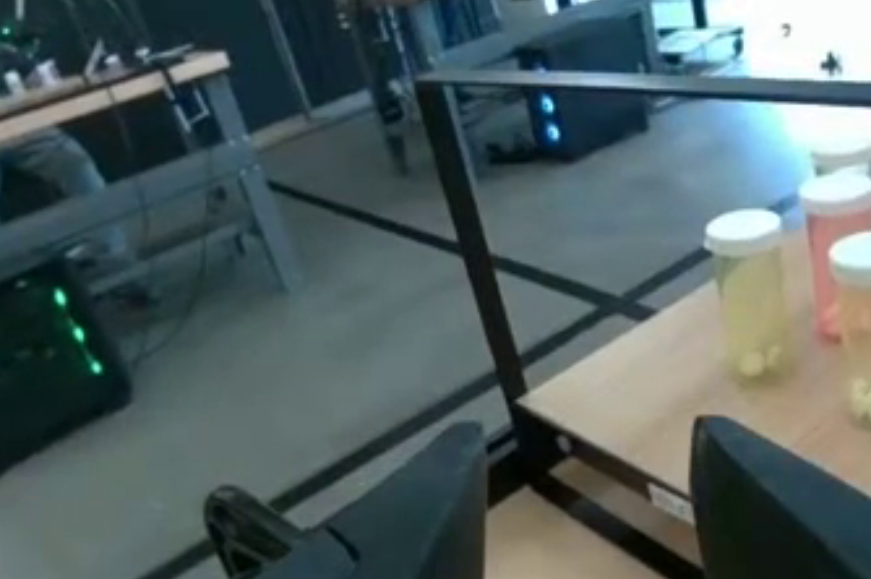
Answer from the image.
If the end effector travels 9 cm straight along where it's pointed, does it stop short of the white round cap at (747,233)? (Y/N)
Y
Compute the lateral displacement of the white round cap at (747,233) from the center of the fingertips.
7.6 cm right
